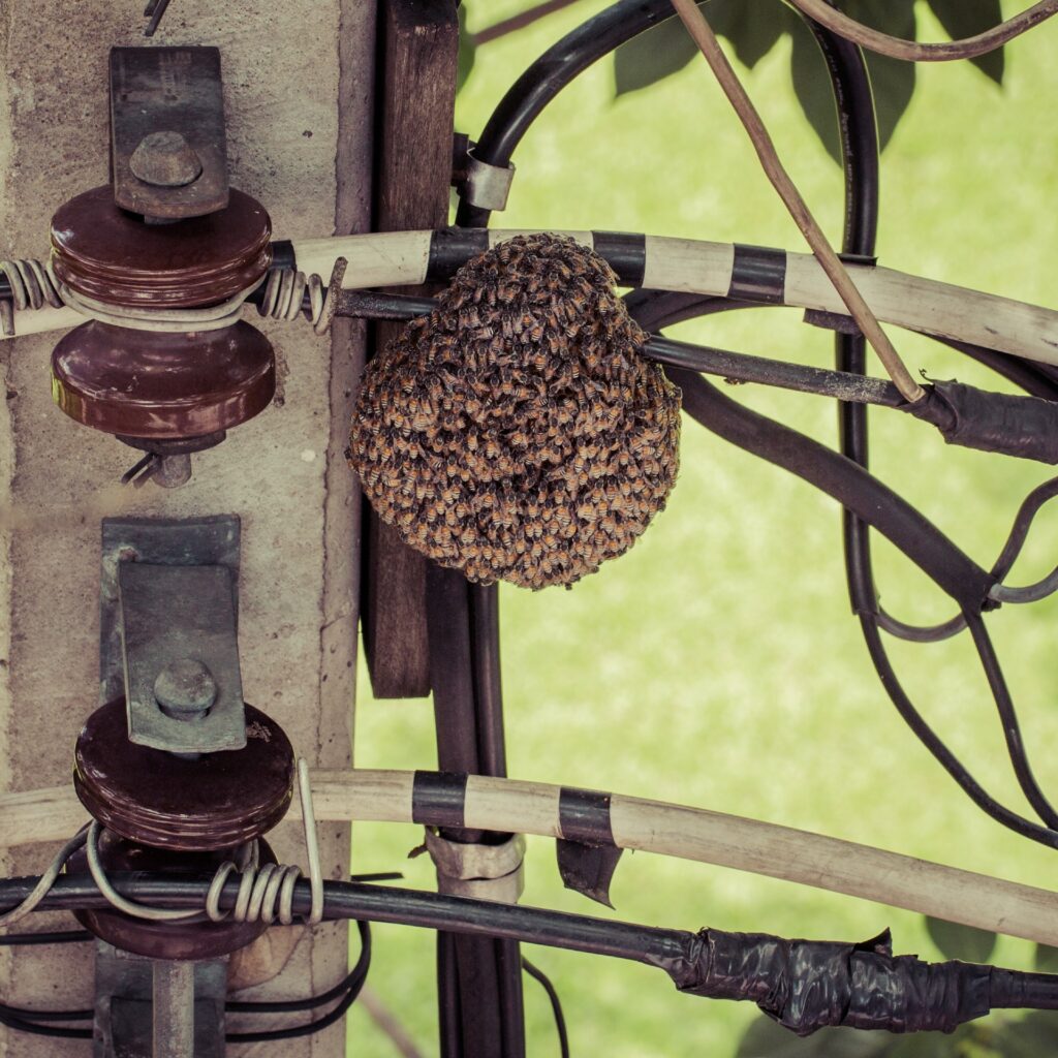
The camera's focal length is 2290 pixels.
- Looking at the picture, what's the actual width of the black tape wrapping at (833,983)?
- 1.2 in.
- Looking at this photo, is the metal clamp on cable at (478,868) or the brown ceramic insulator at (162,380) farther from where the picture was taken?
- The metal clamp on cable.
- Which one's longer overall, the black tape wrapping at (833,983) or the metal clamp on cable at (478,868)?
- The black tape wrapping.
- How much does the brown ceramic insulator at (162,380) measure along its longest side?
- 3.0 in.
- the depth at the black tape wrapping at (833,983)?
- 33.6 in.
